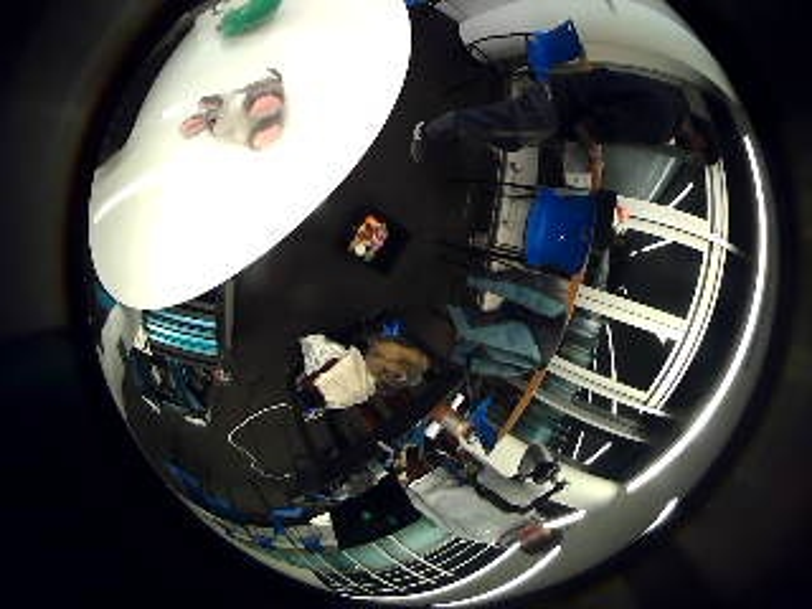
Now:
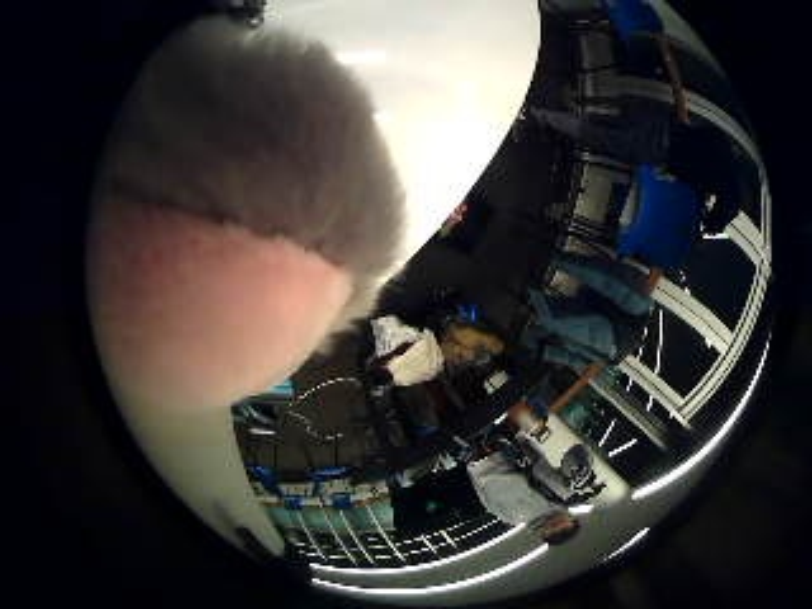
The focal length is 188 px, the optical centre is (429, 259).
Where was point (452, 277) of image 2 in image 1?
[378, 300]
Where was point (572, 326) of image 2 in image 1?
[489, 333]
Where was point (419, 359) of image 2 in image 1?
[348, 376]
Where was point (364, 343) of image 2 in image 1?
[293, 362]
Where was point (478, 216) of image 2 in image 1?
[395, 242]
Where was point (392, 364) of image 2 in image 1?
[319, 381]
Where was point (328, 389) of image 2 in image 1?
[265, 417]
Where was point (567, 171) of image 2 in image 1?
[488, 204]
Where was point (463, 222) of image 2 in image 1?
[383, 246]
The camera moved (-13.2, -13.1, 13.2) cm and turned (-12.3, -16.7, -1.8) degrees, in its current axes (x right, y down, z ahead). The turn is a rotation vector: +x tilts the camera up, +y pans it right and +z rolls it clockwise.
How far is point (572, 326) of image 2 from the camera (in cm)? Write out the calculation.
In image 1: (489, 333)
Lens distortion: too large to triangulate
Depth ≈ 78.0 cm
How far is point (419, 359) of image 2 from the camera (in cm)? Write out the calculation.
In image 1: (348, 376)
Lens distortion: too large to triangulate
Depth ≈ 98.7 cm
